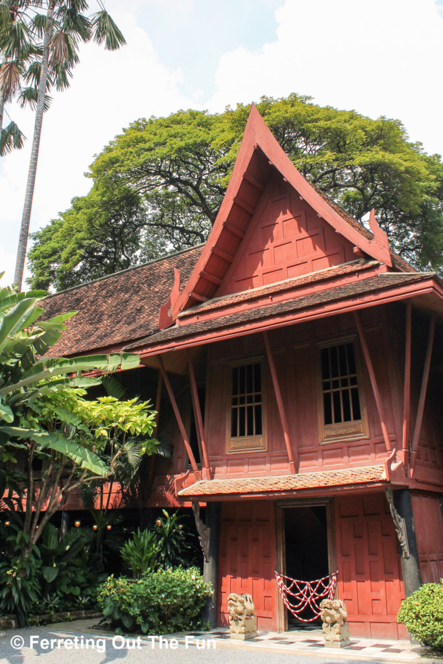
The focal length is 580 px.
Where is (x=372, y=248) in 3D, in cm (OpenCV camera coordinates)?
(282, -155, 1077)

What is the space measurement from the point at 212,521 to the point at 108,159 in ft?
70.1

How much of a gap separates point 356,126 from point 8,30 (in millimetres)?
14819

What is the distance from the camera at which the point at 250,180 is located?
12859 millimetres

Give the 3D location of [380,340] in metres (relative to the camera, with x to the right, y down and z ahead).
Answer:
(2.80, 0.14, 10.19)

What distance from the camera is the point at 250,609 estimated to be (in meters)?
9.66

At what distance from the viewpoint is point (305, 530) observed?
14664mm

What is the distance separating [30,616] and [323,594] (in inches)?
210

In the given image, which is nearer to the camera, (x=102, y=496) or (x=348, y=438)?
(x=348, y=438)

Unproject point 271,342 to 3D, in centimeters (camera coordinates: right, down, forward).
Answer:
(101, 20, 1166)

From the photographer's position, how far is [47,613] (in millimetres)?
10984

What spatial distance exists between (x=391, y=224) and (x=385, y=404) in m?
19.9

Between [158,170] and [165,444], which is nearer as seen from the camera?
[165,444]

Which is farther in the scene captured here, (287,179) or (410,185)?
(410,185)

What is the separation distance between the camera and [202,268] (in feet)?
42.2

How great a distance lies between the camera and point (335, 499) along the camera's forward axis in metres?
10.1

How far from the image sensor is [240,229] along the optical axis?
13.2 meters

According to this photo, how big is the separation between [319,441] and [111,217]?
73.7 feet

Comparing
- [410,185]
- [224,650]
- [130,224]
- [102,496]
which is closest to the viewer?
[224,650]

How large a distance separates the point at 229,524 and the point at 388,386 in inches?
166

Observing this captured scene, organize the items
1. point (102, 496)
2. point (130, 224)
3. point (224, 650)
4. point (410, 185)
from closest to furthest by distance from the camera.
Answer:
point (224, 650), point (102, 496), point (410, 185), point (130, 224)

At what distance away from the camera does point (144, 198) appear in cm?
3027

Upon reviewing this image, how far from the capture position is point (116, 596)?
10188mm
